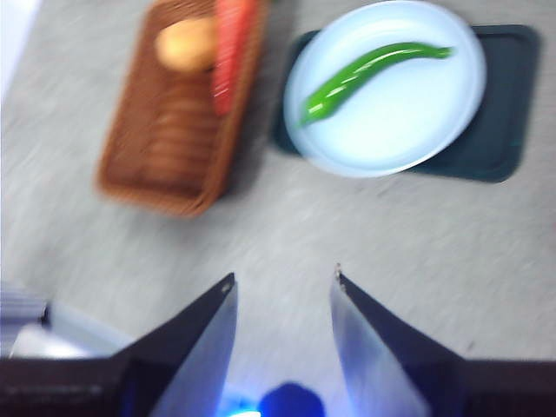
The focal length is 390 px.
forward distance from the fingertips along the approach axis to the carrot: 392 mm.
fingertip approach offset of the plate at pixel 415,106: 307 mm.
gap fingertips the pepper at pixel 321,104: 328 mm.
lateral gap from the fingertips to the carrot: Left 57 mm.
